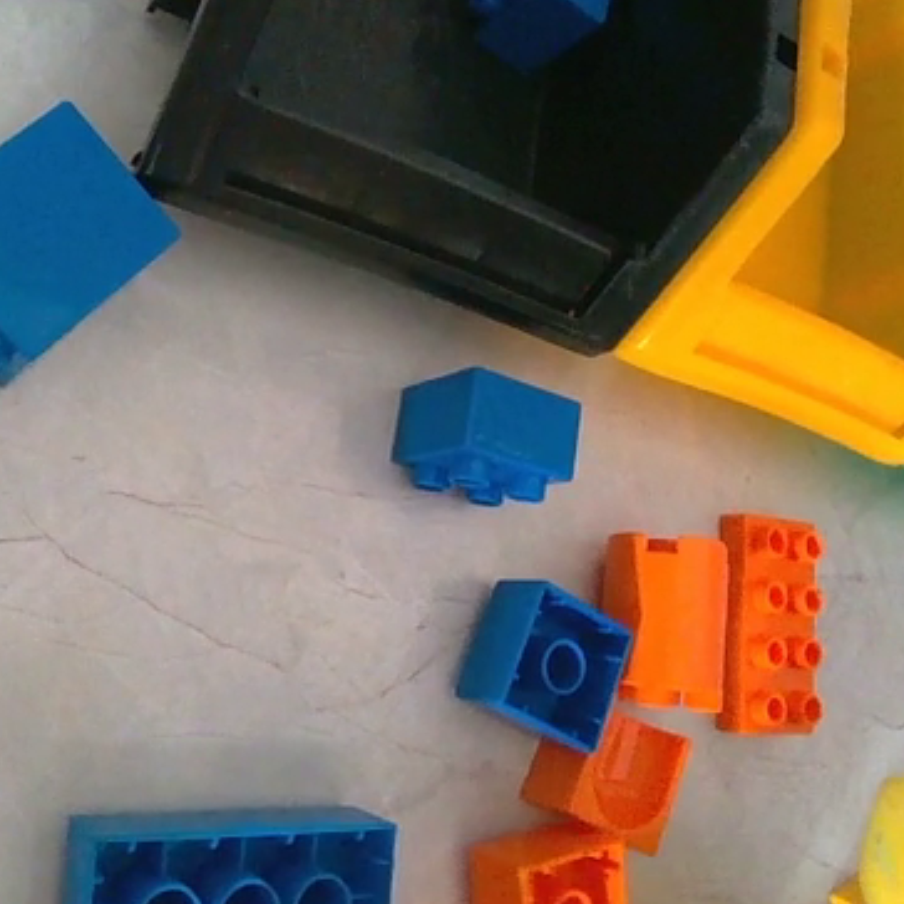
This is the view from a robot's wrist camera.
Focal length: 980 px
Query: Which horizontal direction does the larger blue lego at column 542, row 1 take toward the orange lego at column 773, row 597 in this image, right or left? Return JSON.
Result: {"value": "right"}
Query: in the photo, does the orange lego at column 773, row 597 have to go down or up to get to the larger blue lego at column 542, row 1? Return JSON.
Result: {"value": "up"}
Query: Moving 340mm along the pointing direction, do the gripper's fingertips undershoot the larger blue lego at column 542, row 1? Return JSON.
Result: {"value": false}
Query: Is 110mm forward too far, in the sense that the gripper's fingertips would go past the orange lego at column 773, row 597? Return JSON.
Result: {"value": false}
